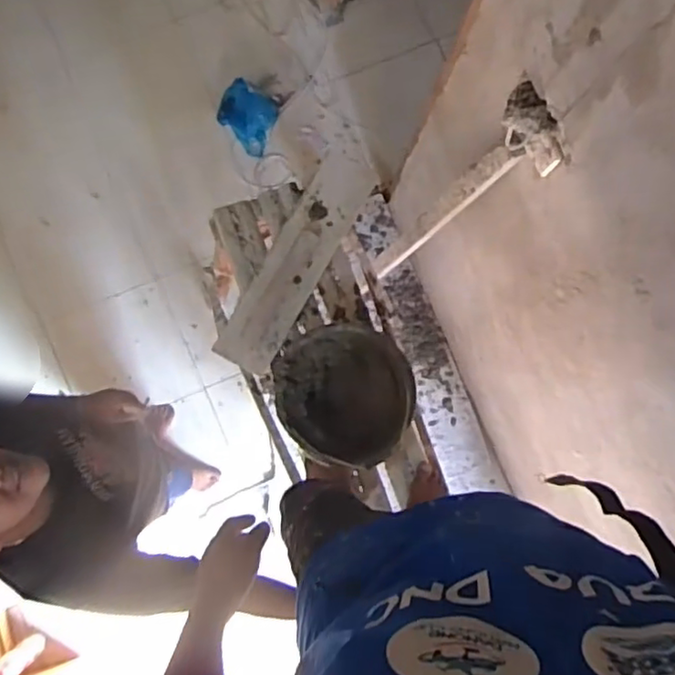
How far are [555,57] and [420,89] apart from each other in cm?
122.7

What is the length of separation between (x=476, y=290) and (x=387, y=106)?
2.538 ft

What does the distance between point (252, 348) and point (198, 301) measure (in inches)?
39.99

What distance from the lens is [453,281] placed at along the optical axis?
78.95 inches

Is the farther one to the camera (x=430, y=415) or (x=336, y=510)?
(x=430, y=415)

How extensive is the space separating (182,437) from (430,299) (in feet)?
3.241

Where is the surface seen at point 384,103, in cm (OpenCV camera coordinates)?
(16.3, -81.0, 221.7)

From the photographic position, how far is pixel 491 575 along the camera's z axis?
382 mm

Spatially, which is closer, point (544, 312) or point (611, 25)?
point (611, 25)

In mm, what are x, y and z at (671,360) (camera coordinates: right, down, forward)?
(545, 38, 1045)

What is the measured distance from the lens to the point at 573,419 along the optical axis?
1477 millimetres

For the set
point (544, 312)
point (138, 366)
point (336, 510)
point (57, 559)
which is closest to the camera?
point (336, 510)

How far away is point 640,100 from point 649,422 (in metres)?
0.590

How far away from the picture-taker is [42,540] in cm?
118.2

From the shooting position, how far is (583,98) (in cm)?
101.0

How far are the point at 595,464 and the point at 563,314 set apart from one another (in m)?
0.370

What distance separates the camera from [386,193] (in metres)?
2.338

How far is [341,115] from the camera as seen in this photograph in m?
2.462

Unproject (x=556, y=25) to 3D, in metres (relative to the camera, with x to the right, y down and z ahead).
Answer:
(0.341, -0.486, 0.996)

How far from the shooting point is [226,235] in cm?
136.8

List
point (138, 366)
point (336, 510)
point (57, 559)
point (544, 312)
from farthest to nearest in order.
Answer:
point (138, 366) > point (544, 312) > point (57, 559) > point (336, 510)

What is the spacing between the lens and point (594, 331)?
4.187 feet

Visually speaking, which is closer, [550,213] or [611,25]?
[611,25]
